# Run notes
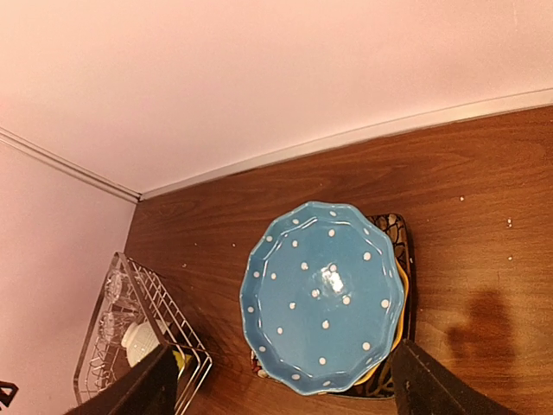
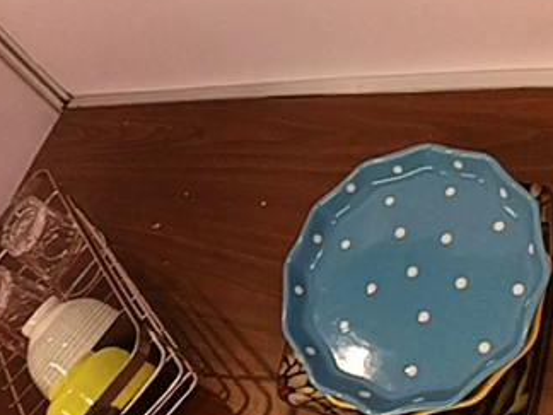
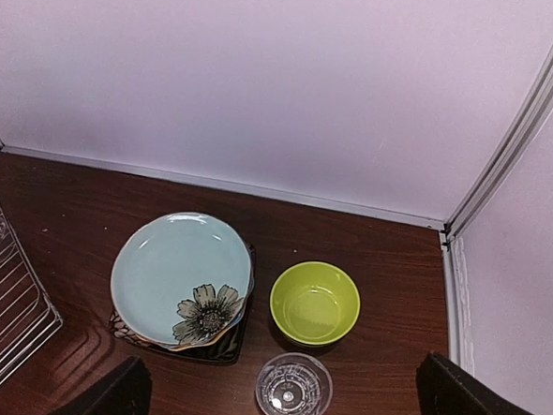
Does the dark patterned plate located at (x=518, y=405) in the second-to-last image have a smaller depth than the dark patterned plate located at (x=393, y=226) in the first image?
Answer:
no
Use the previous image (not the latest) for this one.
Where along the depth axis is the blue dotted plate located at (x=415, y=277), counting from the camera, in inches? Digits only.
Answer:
15.4
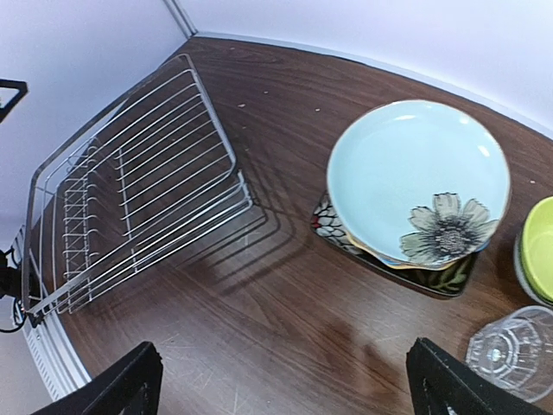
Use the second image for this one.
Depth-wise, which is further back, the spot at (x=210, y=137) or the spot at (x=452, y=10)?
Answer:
spot at (x=210, y=137)
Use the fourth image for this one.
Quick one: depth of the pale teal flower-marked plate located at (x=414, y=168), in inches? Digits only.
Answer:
11.6
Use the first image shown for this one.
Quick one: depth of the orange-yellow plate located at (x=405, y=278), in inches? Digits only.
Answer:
9.4
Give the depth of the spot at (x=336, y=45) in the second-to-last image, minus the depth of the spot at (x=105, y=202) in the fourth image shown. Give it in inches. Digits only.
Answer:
-4.3
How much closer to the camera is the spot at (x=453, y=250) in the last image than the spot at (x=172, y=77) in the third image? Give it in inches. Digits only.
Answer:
8.5
